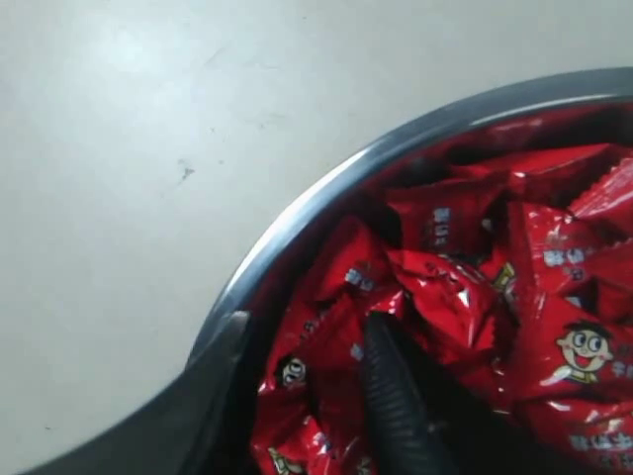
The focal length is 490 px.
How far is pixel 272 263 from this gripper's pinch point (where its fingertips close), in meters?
0.03

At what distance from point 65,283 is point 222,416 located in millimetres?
148

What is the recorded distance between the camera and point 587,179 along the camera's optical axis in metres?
0.13

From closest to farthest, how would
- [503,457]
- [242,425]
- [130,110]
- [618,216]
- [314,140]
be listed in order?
1. [503,457]
2. [242,425]
3. [618,216]
4. [314,140]
5. [130,110]

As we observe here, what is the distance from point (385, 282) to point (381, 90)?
70 millimetres

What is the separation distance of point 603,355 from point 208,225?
0.13 metres

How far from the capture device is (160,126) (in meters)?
0.19

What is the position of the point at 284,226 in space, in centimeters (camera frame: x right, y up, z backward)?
(-0.8, -0.3, -13.4)

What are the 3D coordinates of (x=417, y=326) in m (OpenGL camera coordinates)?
(0.029, -0.031, -0.139)

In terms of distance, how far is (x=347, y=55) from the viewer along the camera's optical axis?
6.84 inches

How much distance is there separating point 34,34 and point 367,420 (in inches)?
8.20

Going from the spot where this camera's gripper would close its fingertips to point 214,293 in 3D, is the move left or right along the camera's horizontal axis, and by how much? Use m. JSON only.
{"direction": "left", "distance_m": 0.036}

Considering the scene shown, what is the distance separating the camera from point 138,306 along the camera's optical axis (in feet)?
0.61

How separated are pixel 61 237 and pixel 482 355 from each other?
16.4 cm

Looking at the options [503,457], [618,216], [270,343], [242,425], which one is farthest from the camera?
[270,343]

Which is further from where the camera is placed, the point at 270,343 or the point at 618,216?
the point at 270,343

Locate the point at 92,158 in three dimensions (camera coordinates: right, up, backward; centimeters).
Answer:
(-9.0, 2.3, -19.8)

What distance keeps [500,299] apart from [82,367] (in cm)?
15.6

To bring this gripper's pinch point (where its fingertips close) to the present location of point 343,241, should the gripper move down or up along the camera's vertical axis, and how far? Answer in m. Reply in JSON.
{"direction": "up", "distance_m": 0.025}

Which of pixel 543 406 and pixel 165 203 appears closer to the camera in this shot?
pixel 543 406

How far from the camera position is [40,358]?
196 mm

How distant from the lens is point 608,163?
4.92 inches

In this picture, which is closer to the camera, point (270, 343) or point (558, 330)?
point (558, 330)

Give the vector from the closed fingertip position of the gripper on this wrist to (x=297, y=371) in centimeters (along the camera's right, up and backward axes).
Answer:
(-0.5, -1.4, -2.4)

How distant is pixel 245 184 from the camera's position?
180 millimetres

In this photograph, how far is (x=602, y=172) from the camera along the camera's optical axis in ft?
0.41

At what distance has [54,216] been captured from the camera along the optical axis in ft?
0.66
